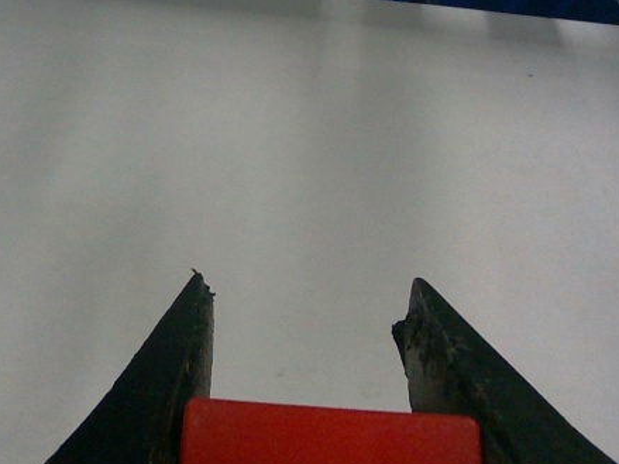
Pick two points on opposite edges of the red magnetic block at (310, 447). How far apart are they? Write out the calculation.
Actual size: about 3.4 cm
Opposite edges: (181, 447), (480, 447)
Size in the image = 480 - 181 = 299 px
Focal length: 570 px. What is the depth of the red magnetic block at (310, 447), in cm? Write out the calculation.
Depth = focal length * actual size / size in the image = 570 * 3.4 / 299 = 6.5 cm
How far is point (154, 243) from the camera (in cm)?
30.7
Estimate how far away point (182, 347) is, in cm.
7.9
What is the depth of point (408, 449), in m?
0.06
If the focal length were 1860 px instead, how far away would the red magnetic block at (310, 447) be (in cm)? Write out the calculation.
Depth = focal length * actual size / size in the image = 1860 * 3.4 / 299 = 21.2 cm
